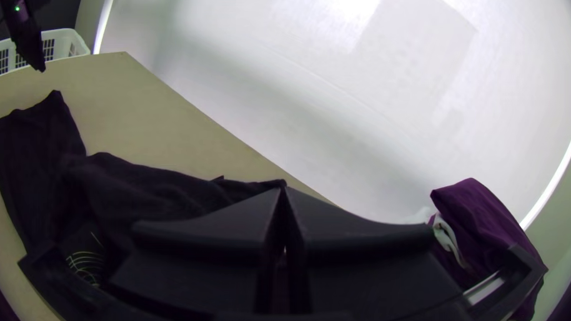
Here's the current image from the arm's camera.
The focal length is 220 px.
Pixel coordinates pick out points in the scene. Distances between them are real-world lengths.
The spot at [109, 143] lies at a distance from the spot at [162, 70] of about 14.9 inches.
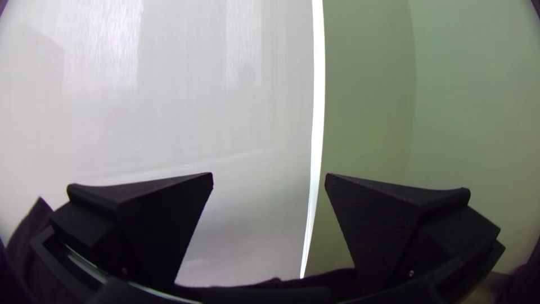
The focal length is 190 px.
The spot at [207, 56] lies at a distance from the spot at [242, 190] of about 8.8 inches.
